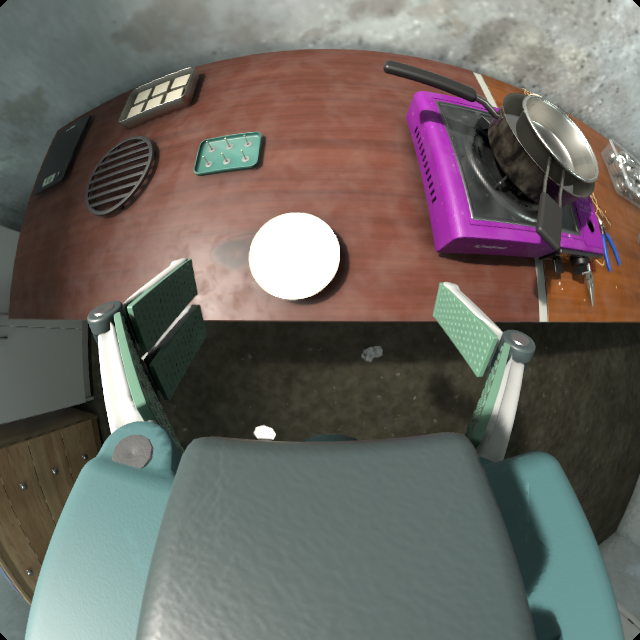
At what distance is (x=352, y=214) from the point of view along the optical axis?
0.36 metres

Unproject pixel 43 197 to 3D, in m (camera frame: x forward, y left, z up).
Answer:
(0.382, 0.725, 0.321)

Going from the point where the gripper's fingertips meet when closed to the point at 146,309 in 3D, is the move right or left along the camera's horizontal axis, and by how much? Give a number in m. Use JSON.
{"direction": "left", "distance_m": 0.083}

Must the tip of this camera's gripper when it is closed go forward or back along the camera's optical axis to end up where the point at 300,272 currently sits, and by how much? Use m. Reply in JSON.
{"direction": "forward", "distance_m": 0.157}

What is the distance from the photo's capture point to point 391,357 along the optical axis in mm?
1087

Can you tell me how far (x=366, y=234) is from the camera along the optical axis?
0.35 m

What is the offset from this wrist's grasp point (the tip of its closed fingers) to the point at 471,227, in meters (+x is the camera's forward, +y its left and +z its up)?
(0.096, -0.180, 0.095)

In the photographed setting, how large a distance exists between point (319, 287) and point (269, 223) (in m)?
0.11

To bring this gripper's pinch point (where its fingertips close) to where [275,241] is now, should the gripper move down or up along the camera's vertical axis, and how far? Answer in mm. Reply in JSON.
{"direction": "up", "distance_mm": 87}

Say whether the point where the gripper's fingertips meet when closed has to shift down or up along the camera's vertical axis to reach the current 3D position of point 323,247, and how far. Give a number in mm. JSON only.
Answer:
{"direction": "up", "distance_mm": 77}

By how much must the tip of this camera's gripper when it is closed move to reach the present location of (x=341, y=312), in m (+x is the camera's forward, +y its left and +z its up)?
(0.175, -0.029, -0.005)

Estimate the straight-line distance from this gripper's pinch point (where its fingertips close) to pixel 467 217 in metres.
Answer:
0.23

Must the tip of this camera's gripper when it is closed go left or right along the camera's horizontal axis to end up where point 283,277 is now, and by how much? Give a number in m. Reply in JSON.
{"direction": "left", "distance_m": 0.044}

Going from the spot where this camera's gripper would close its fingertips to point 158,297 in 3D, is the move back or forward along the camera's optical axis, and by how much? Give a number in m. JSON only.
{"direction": "back", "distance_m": 0.052}

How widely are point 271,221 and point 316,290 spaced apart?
0.11 m

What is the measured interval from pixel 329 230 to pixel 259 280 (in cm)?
11.0

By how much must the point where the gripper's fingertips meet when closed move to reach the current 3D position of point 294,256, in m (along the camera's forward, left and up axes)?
(0.160, 0.031, 0.066)

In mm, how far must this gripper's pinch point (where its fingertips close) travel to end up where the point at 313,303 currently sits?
176

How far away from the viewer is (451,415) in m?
1.07

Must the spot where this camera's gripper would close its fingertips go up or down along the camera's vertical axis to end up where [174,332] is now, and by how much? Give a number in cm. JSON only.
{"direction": "down", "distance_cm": 2.2}
